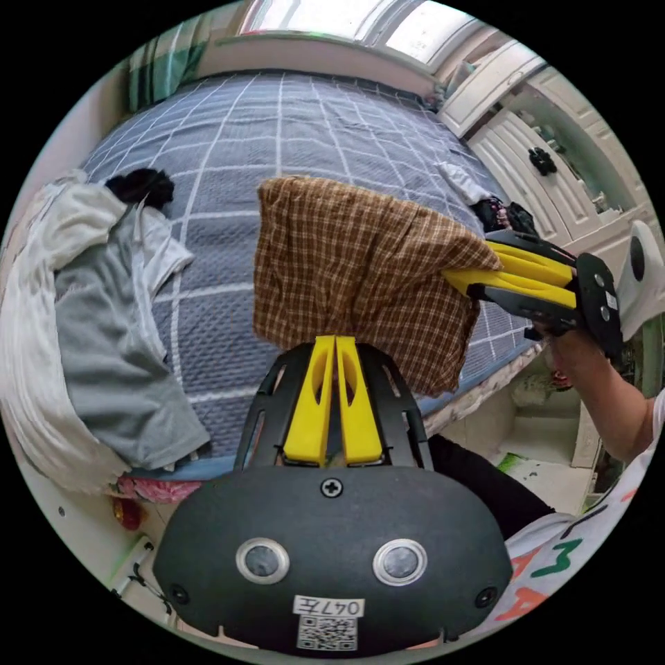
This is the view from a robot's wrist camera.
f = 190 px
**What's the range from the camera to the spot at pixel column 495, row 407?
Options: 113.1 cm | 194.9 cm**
113.1 cm

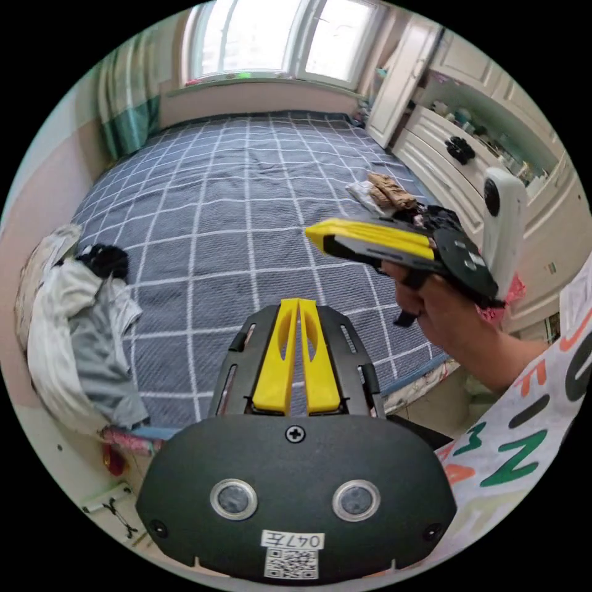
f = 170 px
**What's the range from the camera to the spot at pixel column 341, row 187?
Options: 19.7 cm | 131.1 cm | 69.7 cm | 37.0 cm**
69.7 cm

